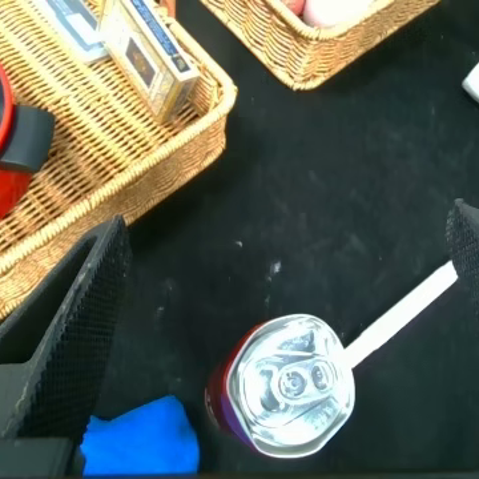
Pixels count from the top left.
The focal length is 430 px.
Question: The can located at <280, 391> narrower than 1 in? (yes/no)
Answer: no

Question: Would a person carrying the can located at <280, 391> over to the blue cloth located at <144, 443> have to move it toward the right or the left side of the photo?
Answer: left

Question: quick depth q: does the blue cloth located at <144, 443> need to go farther from the cam or closer to the cam to get to the can located at <280, 391>?
Answer: closer

